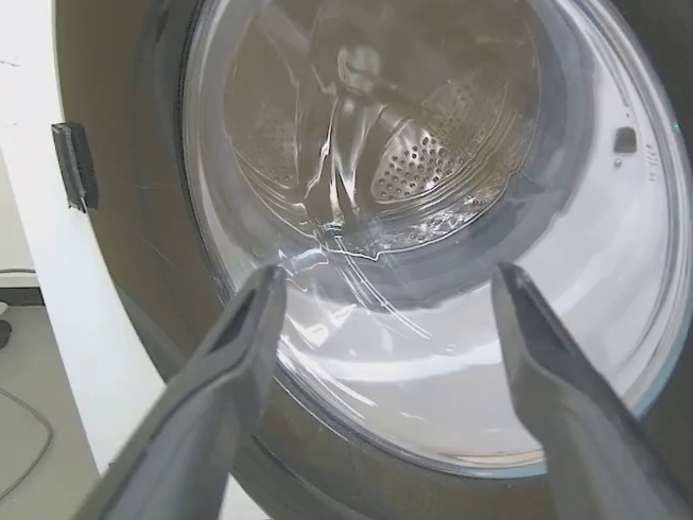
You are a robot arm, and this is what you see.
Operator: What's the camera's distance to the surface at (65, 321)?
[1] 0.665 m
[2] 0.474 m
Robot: [2]
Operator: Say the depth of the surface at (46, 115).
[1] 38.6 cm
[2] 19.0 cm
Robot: [1]
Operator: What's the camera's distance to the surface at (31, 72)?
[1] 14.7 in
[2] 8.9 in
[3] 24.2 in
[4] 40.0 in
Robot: [1]
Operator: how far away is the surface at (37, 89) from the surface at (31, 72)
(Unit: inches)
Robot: 0.5 in.
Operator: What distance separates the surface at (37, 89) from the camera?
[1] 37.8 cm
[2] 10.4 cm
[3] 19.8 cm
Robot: [1]
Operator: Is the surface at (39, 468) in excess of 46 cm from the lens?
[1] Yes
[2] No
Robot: [1]
